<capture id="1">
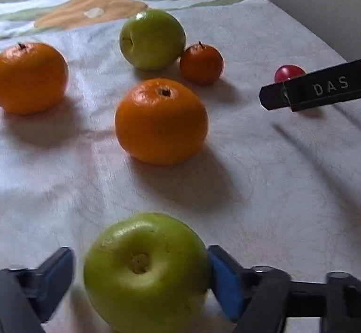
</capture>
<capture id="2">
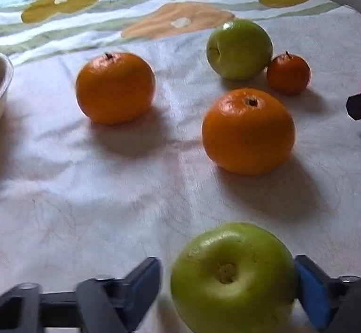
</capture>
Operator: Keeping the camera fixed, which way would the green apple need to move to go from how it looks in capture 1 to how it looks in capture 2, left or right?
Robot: Right
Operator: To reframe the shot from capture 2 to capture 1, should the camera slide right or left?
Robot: Right
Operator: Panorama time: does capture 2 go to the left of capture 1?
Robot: Yes
